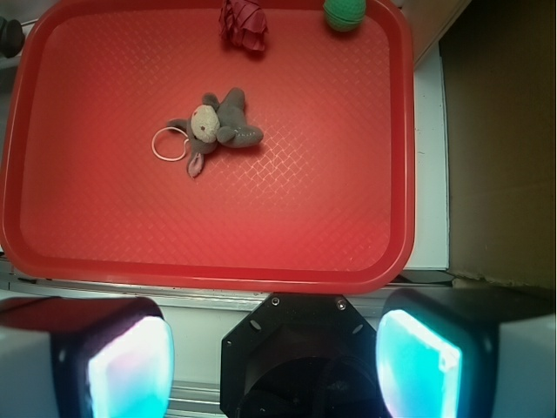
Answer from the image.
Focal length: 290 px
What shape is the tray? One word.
Rectangular
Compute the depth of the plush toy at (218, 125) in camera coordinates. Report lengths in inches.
11
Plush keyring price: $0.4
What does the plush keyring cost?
The plush keyring costs $0.4.
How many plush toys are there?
There is one plush toy.
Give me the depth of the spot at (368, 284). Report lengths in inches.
10
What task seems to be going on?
Picking objects from a tray
